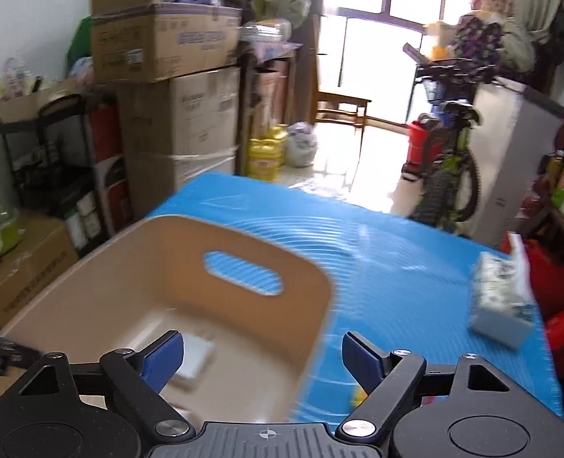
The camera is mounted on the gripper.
[INFO] depth offset pixel <506, 203> relative to pixel <357, 423>: 1.15 m
[INFO] distance between pixel <357, 423> and pixel <49, 50>: 1.50 m
[INFO] sensor-to-pixel <82, 184> distance: 0.94 m
[INFO] pixel <96, 266> compared to pixel <49, 50>, nearer: pixel <96, 266>
[INFO] farther from camera (pixel <243, 193> vs pixel <128, 315>): pixel <243, 193>
